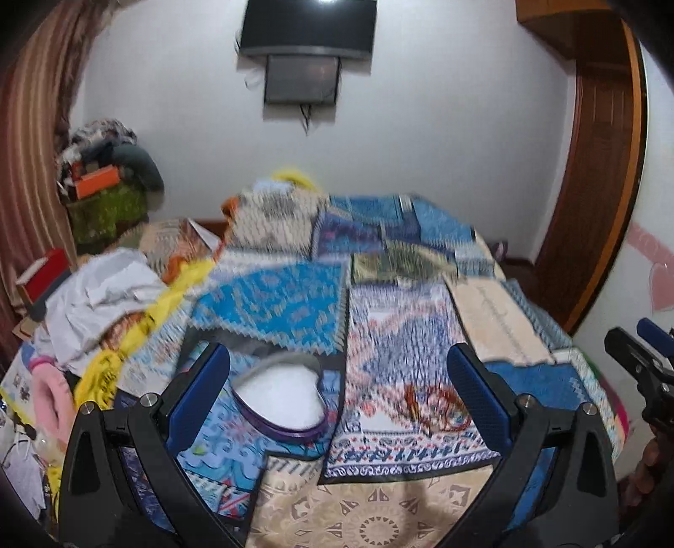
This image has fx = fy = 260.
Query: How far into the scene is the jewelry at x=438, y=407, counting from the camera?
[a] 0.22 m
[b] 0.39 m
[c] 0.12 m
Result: a
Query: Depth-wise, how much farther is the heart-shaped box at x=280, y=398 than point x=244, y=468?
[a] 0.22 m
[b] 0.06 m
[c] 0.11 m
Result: b
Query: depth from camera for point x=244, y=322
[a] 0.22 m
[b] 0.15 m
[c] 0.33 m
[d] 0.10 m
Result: c
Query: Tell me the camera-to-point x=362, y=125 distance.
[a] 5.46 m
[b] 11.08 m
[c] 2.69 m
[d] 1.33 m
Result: d
